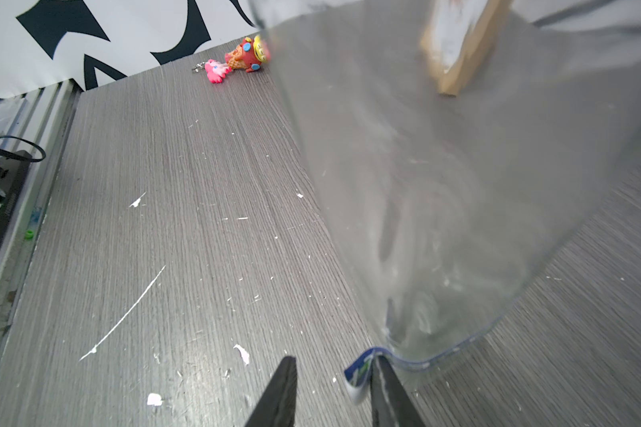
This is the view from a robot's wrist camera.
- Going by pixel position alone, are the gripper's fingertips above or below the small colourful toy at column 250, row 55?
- below
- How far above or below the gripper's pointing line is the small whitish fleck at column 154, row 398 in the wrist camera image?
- 9 cm down
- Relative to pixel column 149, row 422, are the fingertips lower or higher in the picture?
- higher
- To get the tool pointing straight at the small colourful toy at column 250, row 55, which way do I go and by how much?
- 14 cm to the left, then 11 cm up
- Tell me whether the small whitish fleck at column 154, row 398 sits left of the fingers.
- yes
